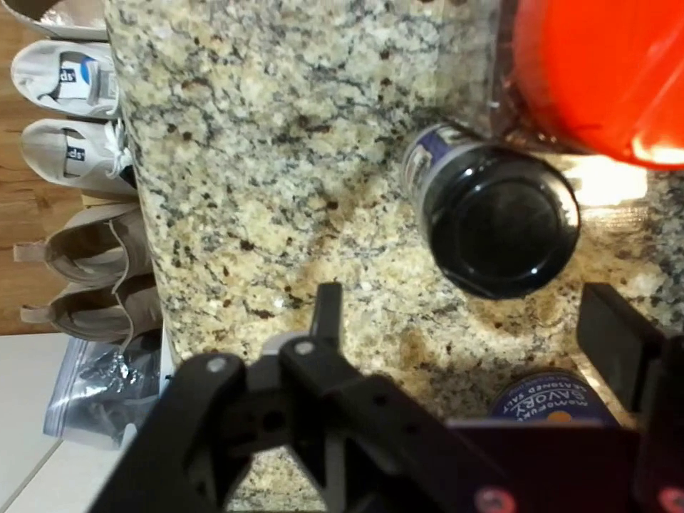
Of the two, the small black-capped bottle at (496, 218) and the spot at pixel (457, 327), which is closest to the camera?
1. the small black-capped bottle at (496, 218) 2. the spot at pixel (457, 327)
1
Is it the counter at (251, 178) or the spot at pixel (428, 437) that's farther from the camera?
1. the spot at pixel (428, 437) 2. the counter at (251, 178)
2
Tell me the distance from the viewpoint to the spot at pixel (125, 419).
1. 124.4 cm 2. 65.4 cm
2
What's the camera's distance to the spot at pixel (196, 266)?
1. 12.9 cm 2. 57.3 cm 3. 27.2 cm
3
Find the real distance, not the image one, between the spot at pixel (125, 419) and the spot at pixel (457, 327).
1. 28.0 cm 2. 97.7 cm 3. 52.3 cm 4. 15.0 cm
3
